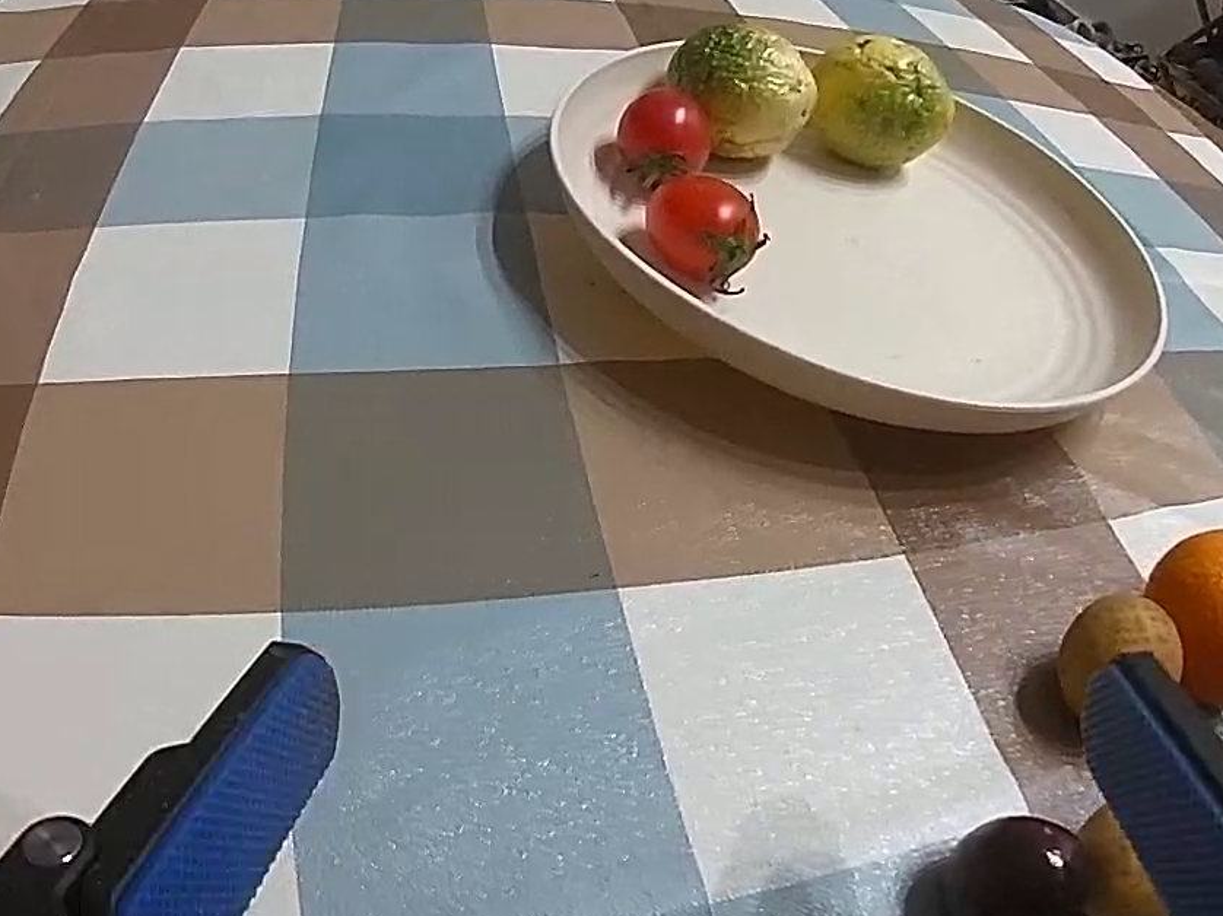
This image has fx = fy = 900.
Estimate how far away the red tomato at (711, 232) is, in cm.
24.2
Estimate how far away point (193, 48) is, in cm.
30.1
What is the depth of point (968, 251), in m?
0.297
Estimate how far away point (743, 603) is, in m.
0.179
